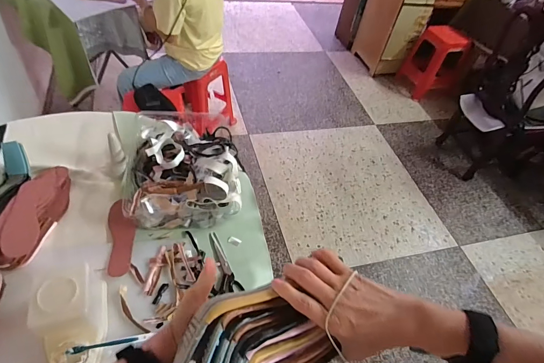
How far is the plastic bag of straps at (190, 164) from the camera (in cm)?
87.9
